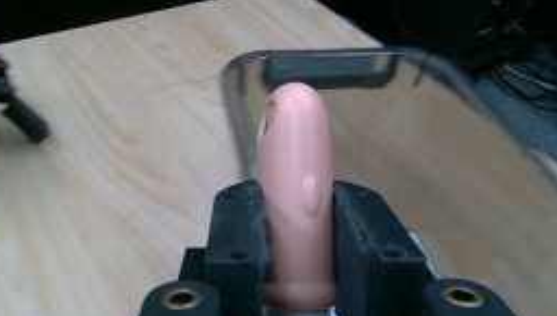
[request] Looking at this photo, what's the depth of the point at x=397, y=94? Give it in cm.
[reply] 35.3 cm.
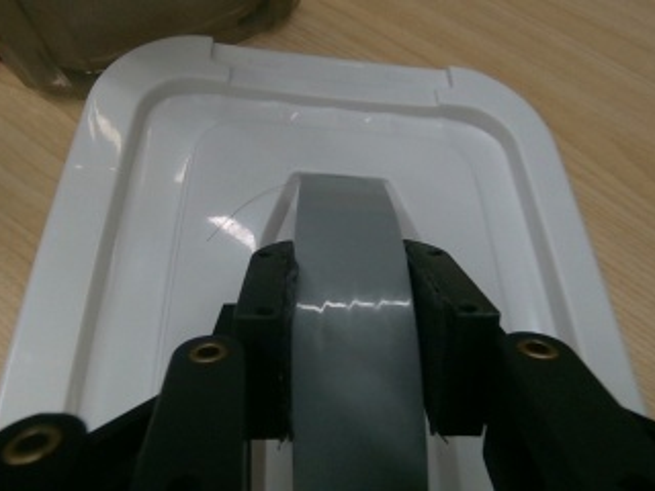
[request] Looking at this photo, what's the depth of the point at x=639, y=328? Give it in cm.
[reply] 15.6 cm.
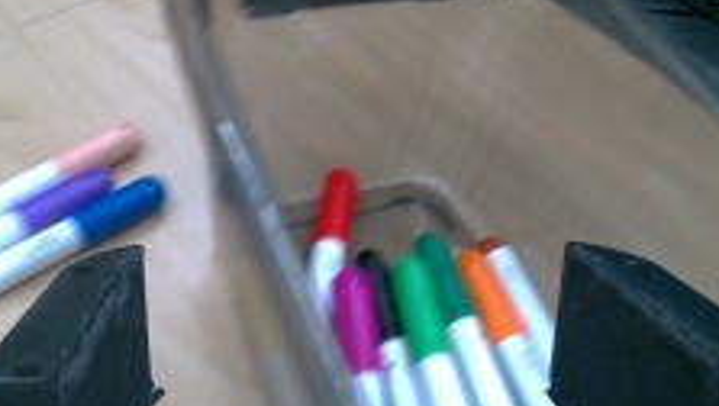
[request] Looking at this photo, what's the depth of the point at x=262, y=394? Give it in cm.
[reply] 27.4 cm.
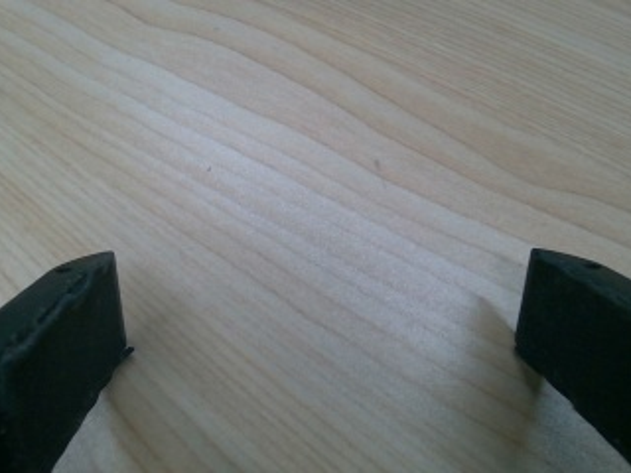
[request] Looking at this photo, what's the depth of the point at x=186, y=347? Give it in cm.
[reply] 9.5 cm.
